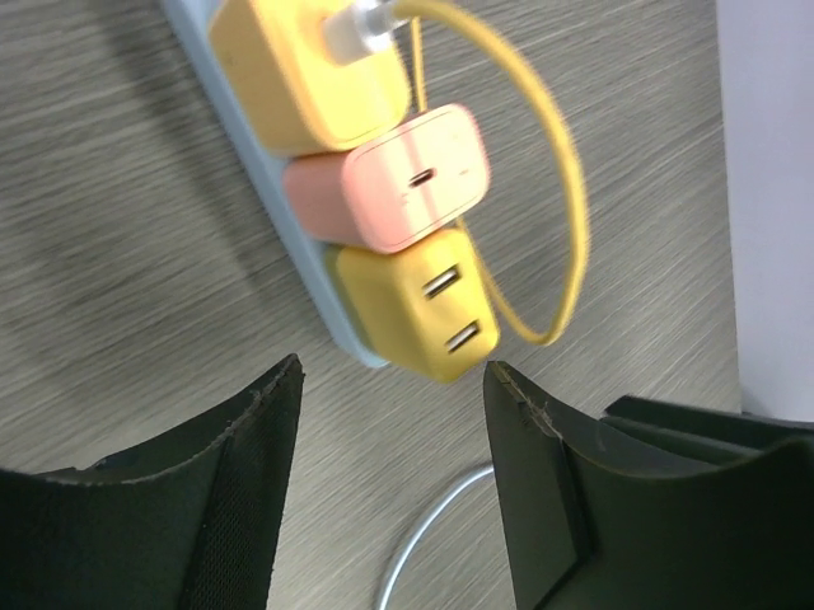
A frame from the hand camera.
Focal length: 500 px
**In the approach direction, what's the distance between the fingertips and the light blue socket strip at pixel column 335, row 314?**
1.1 in

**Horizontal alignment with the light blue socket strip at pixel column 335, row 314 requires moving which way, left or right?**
left

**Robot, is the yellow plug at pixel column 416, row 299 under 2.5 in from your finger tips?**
yes

